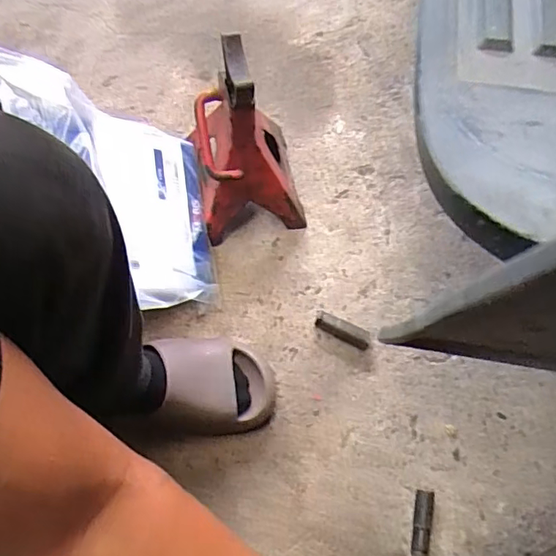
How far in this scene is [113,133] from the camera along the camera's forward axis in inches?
26.92

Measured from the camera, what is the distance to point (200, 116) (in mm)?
643

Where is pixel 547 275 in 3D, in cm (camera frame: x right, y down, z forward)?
(7.4, -0.1, 14.3)

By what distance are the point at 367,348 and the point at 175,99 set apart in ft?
1.711

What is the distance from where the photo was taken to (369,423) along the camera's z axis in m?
0.691

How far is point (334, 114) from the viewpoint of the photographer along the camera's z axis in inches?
34.13

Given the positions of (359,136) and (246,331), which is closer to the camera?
(246,331)

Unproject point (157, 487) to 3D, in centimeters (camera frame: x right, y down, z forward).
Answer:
(-7.6, 13.3, 32.7)

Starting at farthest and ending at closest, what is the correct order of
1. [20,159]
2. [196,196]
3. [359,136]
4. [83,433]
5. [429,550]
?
[359,136], [196,196], [429,550], [83,433], [20,159]

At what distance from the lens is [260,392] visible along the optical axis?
0.669 meters

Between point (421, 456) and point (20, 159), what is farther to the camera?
point (421, 456)

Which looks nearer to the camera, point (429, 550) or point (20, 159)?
point (20, 159)

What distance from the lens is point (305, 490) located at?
659mm

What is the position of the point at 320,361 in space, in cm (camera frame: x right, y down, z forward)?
(6.0, 11.7, 72.0)

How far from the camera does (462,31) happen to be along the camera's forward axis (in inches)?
13.22

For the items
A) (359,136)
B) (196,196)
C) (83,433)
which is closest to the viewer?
(83,433)

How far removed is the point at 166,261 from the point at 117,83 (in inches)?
15.49

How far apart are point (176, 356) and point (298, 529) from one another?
10.43 inches

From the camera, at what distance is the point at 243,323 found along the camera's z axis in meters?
0.739

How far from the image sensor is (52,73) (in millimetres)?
598

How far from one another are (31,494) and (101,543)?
0.082 meters

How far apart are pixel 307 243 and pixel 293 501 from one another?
1.181 ft

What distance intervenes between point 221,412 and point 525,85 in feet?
1.602
